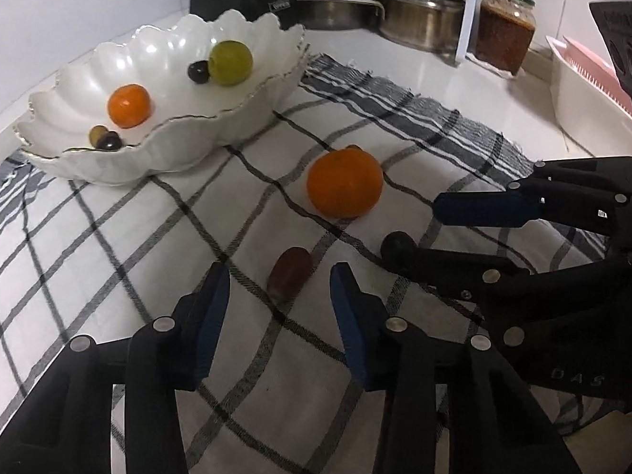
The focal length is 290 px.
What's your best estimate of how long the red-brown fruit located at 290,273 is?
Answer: 33 mm
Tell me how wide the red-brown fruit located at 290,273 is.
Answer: 20 mm
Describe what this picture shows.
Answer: A dark gripper reaches over a checked cloth with a few small fruit-like items on it, beside a white scalloped bowl and other kitchen items on a counter.
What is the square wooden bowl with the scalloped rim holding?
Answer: The bowl with the scalloped rim is white and rounded rather than square and wooden, and it holds several small fruit-like items.
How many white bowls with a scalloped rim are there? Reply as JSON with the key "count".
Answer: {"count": 1}
